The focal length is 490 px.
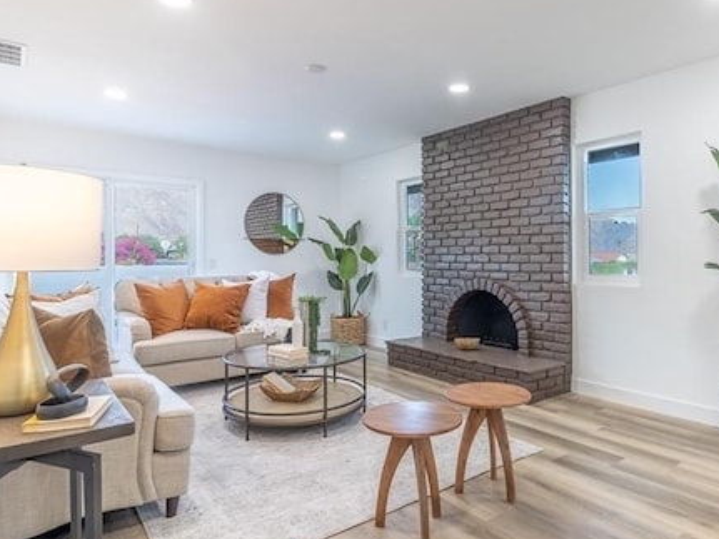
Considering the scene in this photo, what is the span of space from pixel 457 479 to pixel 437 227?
305cm

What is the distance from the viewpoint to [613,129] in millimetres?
3546

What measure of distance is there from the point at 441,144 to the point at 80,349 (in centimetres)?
369

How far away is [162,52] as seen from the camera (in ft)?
10.2

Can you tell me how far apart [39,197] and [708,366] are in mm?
3623

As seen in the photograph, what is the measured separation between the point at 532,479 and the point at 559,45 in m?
2.45

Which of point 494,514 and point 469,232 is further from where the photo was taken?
point 469,232

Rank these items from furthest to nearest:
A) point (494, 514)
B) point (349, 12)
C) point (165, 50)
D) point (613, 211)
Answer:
point (613, 211), point (165, 50), point (349, 12), point (494, 514)

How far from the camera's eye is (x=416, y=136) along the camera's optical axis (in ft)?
16.7

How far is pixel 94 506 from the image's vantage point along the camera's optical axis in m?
1.45

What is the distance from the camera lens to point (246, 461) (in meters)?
2.71

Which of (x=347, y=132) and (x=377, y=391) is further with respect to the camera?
(x=347, y=132)

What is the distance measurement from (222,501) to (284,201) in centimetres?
450

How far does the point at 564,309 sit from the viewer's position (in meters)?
3.82

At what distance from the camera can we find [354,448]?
2836 millimetres

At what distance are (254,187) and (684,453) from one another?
5064mm

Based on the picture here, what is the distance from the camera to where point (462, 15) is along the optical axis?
2533 mm

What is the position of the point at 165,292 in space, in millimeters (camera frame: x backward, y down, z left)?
(-4417, 202, 1657)

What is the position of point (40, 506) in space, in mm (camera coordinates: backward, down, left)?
(-1934, 878, 1171)

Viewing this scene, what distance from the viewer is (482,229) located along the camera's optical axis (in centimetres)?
445

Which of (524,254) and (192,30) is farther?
(524,254)

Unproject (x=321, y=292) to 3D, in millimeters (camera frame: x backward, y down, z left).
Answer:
(-6653, 312, 488)

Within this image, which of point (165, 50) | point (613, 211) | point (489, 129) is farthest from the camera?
point (489, 129)
